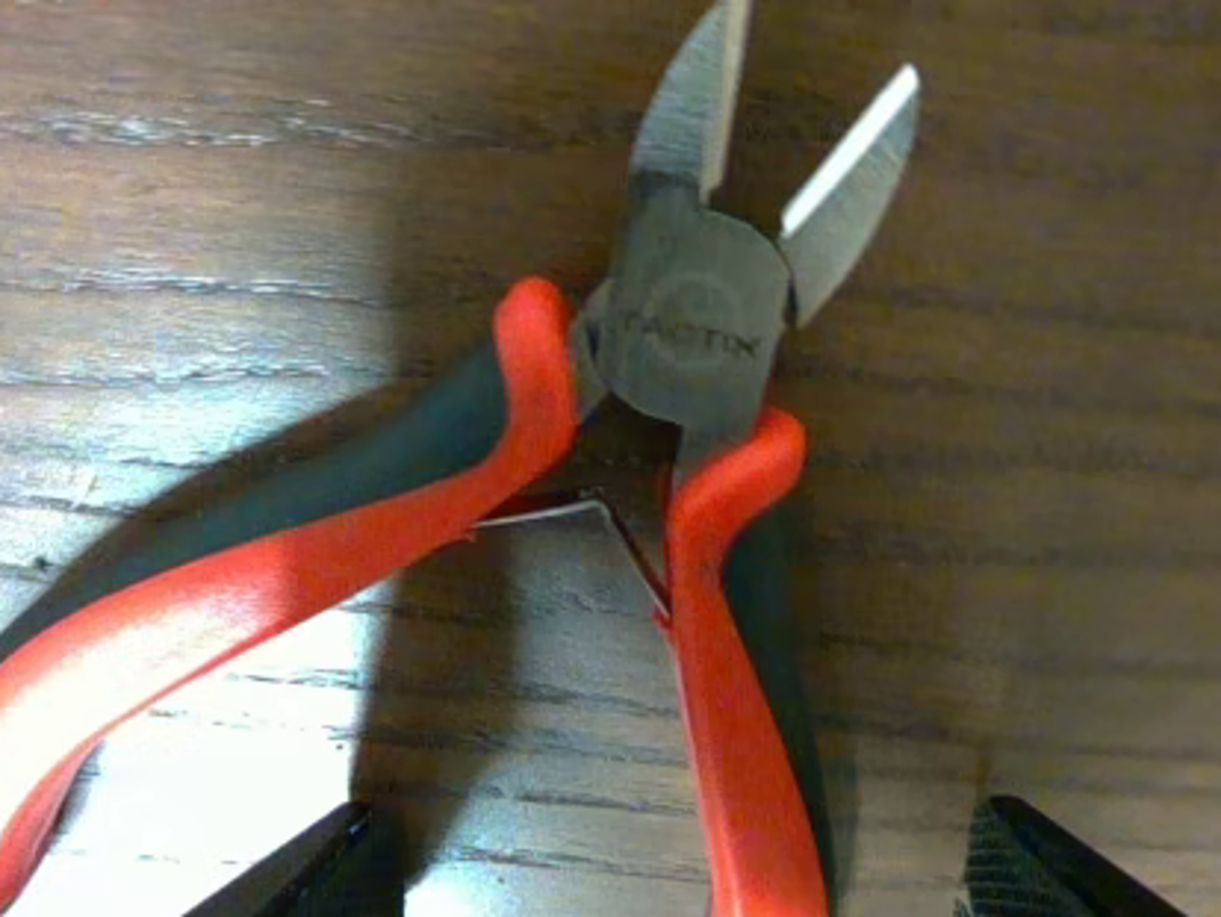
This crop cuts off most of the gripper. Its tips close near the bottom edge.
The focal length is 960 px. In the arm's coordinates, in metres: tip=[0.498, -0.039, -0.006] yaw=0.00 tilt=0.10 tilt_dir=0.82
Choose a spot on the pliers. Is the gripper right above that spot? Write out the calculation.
Pliers: at (293, 544)
Going straight down, the gripper lands at: (662, 847)
Gap right in the image ≈ -0.029 m
Gap up in the image ≈ 0.039 m
Image right, in the arm's axes = (cos(yaw), sin(yaw)) = (cos(0.00), sin(0.00)) = (1.000, 0.000)
Image up, in the arm's axes = (-sin(yaw), cos(yaw)) = (0.000, 1.000)
Move = gap right · image right + gap up · image up = -0.029 · (1.000, 0.000) + 0.039 · (0.000, 1.000) = (-0.029, 0.039) m
Target = tip + move = (0.498, -0.039) + (-0.029, 0.039) = (0.469, 0.000) m
Distance to move = √((-0.029)² + 0.039²) = 0.049 m
Lined up (within 0.02 m)? 0.049 ≥ 0.02, so no
